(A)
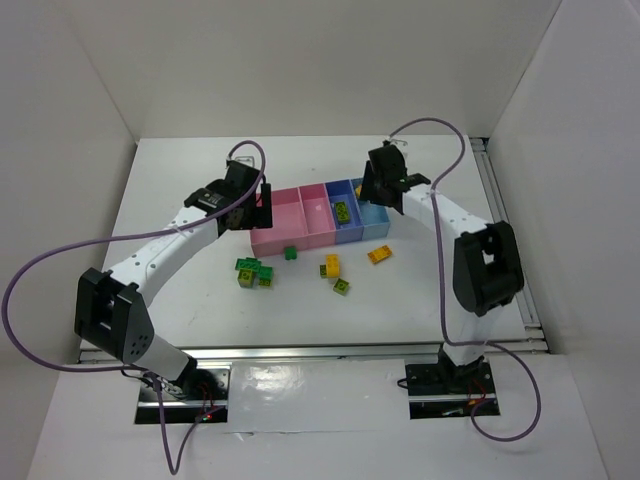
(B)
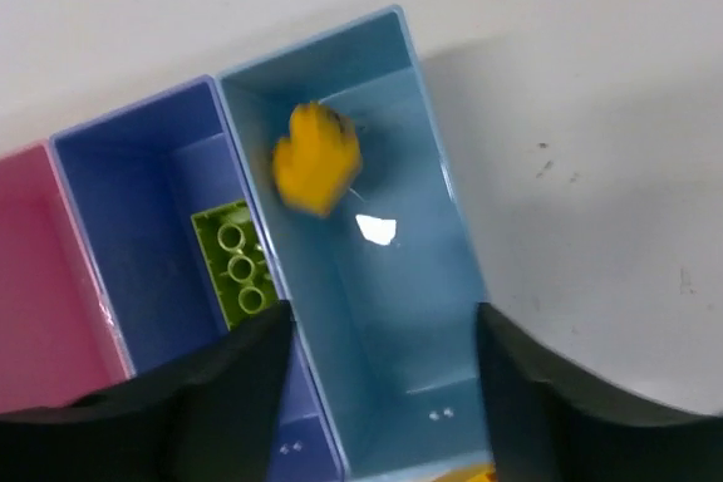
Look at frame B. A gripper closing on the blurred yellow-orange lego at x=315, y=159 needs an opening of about 3.6 cm.
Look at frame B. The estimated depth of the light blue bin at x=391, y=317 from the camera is 25.3 cm.
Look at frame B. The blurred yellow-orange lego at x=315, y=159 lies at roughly 18.6 cm from the camera.
